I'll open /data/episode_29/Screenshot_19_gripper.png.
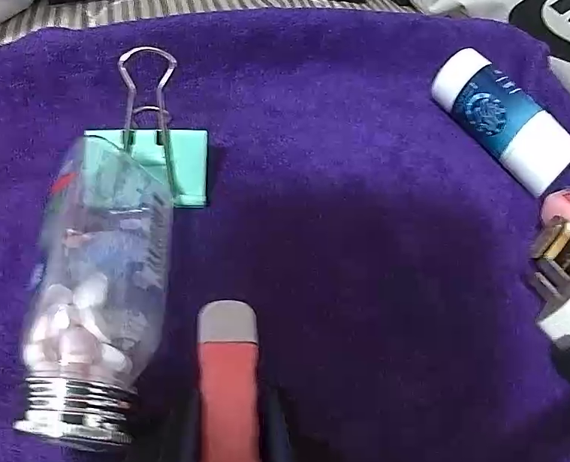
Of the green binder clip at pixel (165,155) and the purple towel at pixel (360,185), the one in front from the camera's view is the green binder clip.
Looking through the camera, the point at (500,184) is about 20.4cm away.
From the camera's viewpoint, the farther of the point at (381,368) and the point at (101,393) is the point at (381,368).
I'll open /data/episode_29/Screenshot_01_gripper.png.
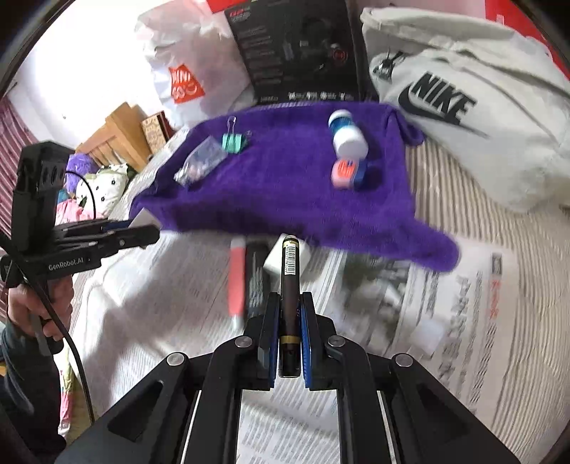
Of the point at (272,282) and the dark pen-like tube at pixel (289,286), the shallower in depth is the dark pen-like tube at pixel (289,286).
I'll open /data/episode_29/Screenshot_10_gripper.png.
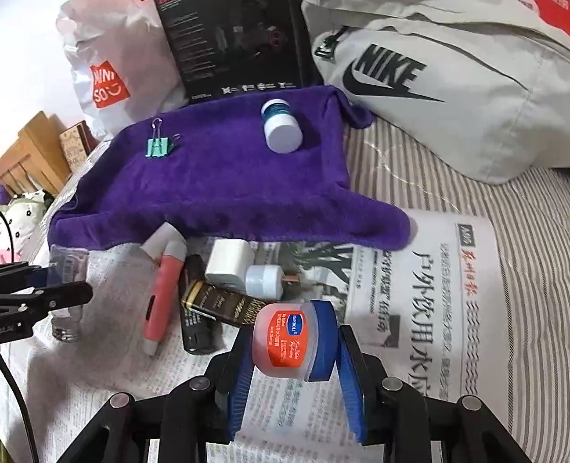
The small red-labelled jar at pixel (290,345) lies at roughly 9.9cm from the camera.
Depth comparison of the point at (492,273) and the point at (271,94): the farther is the point at (271,94).
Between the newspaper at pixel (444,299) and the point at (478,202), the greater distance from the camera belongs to the point at (478,202).
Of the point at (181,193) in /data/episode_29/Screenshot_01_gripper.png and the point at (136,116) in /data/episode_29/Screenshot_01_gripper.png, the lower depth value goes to the point at (181,193) in /data/episode_29/Screenshot_01_gripper.png.
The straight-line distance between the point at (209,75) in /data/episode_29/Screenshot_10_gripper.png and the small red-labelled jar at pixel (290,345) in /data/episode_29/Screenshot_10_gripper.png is 44.5cm.
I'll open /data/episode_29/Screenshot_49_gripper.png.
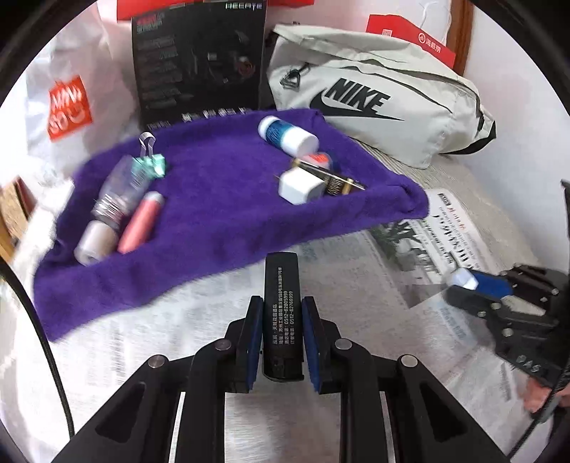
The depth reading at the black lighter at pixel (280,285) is 12.0cm.
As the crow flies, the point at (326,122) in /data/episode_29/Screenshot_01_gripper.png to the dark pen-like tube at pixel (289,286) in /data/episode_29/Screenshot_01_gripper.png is 26.0cm.
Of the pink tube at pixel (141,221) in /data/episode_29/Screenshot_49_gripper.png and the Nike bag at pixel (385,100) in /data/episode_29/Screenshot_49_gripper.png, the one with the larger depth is the Nike bag.
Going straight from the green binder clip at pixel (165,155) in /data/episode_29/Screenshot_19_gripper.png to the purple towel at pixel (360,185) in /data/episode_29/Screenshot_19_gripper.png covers 7.7cm.
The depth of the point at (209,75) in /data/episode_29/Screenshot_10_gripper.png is 39.0cm.
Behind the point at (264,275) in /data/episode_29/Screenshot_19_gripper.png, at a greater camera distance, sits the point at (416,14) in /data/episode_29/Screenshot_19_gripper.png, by 7.0cm.
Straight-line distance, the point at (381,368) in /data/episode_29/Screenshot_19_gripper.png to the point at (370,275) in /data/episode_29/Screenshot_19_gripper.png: 3.3cm.
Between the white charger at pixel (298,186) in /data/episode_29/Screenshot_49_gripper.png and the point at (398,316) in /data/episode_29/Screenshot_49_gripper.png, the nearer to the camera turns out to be the point at (398,316) in /data/episode_29/Screenshot_49_gripper.png.
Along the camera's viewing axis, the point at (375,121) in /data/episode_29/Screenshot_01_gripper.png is 24.3cm out.
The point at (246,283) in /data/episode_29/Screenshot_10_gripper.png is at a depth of 17.2cm.
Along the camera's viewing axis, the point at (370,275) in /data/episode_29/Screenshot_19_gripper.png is 15.7cm out.
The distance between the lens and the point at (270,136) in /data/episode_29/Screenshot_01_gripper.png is 30.6cm.
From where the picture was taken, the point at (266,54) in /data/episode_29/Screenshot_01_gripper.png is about 28.1cm away.
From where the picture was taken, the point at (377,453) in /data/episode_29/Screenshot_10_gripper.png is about 9.8cm away.
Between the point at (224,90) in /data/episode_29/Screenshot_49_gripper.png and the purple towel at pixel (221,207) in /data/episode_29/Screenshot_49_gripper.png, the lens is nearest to the purple towel at pixel (221,207) in /data/episode_29/Screenshot_49_gripper.png.
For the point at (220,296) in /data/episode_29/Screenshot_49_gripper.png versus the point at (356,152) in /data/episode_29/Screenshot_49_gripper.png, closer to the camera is the point at (220,296) in /data/episode_29/Screenshot_49_gripper.png.
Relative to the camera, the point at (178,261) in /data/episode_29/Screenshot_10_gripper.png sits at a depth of 19.3cm.
